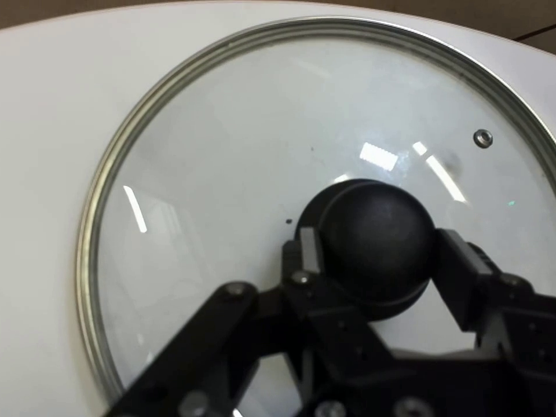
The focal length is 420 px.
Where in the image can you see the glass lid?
(204, 145)

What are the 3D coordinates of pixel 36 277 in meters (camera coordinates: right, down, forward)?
(-0.113, 0.032, 0.205)

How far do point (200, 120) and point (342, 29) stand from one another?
0.307ft

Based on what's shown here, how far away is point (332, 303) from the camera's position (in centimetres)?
11.2

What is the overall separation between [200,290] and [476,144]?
6.42 inches

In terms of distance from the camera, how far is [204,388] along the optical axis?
0.086m

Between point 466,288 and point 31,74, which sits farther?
point 31,74

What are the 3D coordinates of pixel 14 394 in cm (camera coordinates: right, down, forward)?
(-11.6, 8.2, 19.3)

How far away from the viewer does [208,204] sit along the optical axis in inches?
8.28

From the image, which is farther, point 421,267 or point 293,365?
point 421,267

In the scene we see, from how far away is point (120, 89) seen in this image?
22.7 centimetres

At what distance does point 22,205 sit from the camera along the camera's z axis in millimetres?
212

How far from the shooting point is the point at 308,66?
0.231 m

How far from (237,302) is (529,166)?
0.620 ft

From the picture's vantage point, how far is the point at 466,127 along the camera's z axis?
0.227 metres

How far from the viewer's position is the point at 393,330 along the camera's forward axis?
20.1 cm

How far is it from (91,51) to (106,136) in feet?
0.164

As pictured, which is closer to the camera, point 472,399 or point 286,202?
point 472,399
